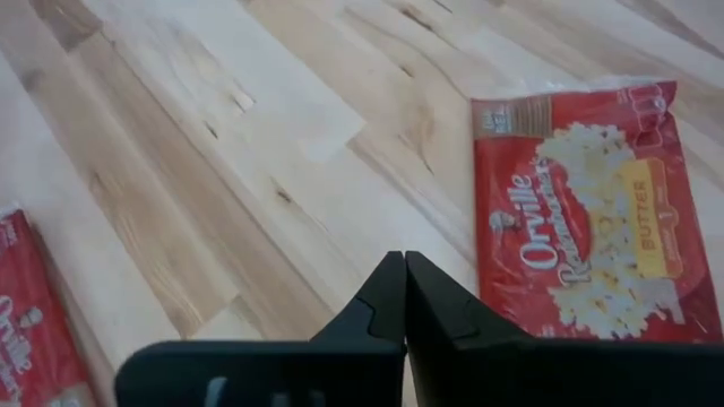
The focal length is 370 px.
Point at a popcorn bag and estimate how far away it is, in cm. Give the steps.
Pixel: (594, 269)
Endpoints: (478, 233), (694, 210)
Size in pixels = √((694 − 478)² + (233 − 210)²) = 217 px
Actual size ≈ 10.9 cm
Distance = focal length × actual size / size in pixels = 370 × 10.9 / 217 = 18.6 cm
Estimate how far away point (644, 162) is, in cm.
19.3
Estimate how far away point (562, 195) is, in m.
0.195
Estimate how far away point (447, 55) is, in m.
0.249
